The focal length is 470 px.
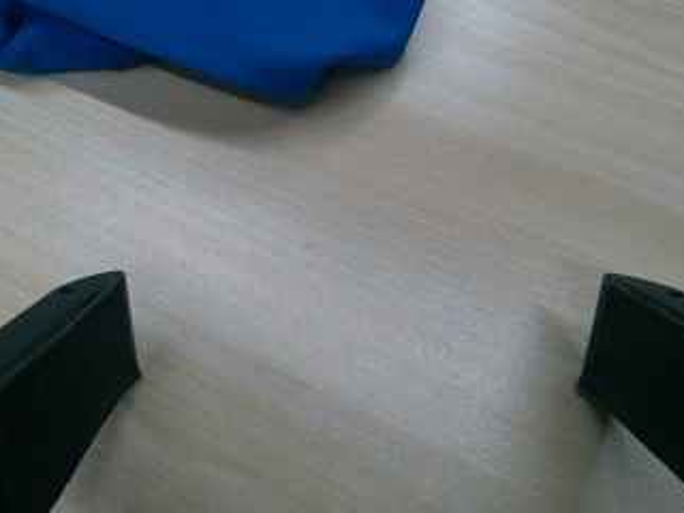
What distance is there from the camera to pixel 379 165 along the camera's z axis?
11.9 cm

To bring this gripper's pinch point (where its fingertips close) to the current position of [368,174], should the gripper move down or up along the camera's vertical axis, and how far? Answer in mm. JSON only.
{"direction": "up", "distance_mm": 27}

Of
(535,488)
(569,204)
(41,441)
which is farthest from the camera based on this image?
(569,204)

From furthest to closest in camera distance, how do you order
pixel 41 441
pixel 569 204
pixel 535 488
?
1. pixel 569 204
2. pixel 535 488
3. pixel 41 441

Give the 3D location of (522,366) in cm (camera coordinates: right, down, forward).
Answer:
(3.8, 2.3, 10.1)

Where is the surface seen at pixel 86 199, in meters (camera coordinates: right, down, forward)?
(-0.063, -0.014, 0.110)

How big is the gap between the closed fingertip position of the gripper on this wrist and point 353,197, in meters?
0.021

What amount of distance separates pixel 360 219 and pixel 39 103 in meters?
0.093

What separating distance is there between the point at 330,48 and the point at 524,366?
0.279ft

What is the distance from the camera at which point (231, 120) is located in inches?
4.80

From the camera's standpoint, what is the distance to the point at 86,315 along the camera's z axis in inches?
2.61

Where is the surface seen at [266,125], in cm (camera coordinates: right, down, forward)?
(-2.0, -3.5, 12.2)

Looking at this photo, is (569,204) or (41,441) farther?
(569,204)

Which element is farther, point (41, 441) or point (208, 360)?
point (208, 360)

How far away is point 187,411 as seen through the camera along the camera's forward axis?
93 millimetres

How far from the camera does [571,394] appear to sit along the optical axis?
0.326 feet

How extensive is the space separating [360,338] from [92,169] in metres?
0.079

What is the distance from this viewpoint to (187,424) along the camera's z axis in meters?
0.092

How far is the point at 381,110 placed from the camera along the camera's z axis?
4.95 inches

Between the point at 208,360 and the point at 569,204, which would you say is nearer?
the point at 208,360

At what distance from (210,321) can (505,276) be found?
0.067 m

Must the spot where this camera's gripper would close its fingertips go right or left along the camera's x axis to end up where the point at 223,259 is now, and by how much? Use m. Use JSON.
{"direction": "left", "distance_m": 0.029}

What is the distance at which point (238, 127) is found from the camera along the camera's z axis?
0.121m

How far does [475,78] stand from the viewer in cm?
13.2

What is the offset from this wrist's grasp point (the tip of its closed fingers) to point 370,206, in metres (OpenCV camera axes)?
(0.005, -0.019, 0.001)

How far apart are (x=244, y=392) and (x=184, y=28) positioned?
8.3cm

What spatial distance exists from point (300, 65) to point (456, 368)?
0.252ft
